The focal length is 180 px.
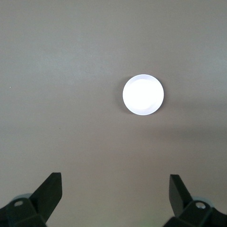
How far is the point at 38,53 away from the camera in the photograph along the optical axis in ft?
1.933

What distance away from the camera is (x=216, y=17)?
511 millimetres

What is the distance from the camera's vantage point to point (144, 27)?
0.540 meters

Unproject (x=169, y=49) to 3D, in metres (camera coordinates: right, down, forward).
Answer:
(0.169, -0.192, 0.542)

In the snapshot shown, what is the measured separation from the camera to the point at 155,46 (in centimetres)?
54.5

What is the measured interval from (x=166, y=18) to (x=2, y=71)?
535 millimetres

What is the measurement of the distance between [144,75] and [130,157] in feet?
0.892

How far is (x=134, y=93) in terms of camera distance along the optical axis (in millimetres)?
563

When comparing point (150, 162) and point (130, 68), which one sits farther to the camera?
point (150, 162)

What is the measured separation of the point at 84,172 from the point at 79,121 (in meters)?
0.181

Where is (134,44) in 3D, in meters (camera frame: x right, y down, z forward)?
(0.064, -0.209, 0.551)

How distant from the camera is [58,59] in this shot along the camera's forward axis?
23.03 inches

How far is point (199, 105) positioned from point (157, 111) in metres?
0.133

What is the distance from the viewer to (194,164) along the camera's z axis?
1.934 ft

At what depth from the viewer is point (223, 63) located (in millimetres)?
529

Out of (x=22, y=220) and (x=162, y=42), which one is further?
(x=162, y=42)

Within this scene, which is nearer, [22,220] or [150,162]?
[22,220]
